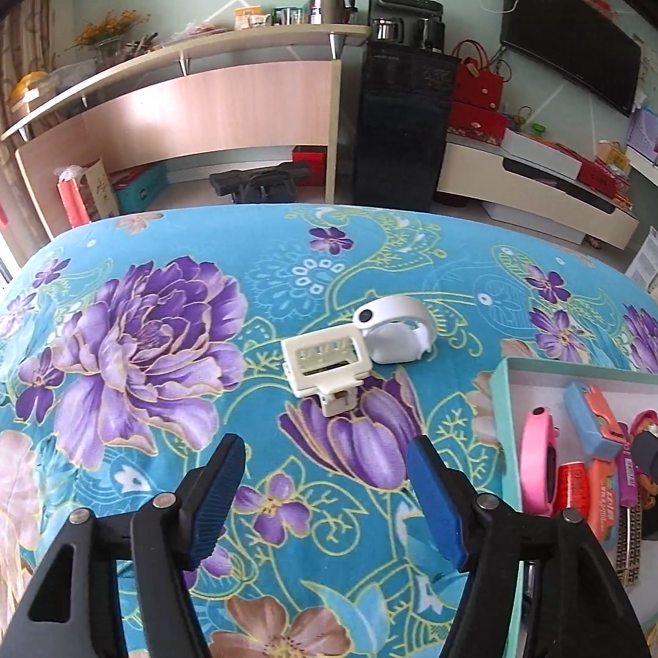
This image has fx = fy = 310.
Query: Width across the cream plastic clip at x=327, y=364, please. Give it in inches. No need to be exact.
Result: Roughly 2 in.
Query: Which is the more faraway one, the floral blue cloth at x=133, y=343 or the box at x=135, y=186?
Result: The box is more distant.
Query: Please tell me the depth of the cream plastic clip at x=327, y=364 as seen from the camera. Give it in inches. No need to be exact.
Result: The cream plastic clip at x=327, y=364 sits about 7 in away.
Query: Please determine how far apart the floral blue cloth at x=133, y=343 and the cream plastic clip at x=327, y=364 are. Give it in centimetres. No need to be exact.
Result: Around 16 cm.
